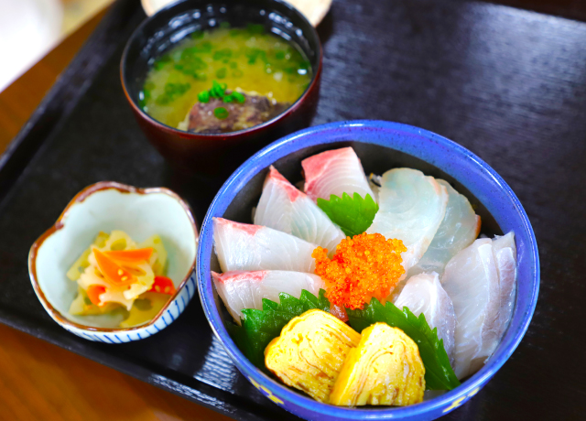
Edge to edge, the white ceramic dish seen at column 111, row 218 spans 0.087 m.
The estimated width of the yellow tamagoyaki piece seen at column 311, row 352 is 0.035 m.
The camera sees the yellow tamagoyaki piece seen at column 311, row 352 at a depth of 0.291 m.
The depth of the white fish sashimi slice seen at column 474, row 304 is 0.309 m.
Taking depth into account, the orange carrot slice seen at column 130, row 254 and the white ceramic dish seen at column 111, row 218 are 0.041 m apart.
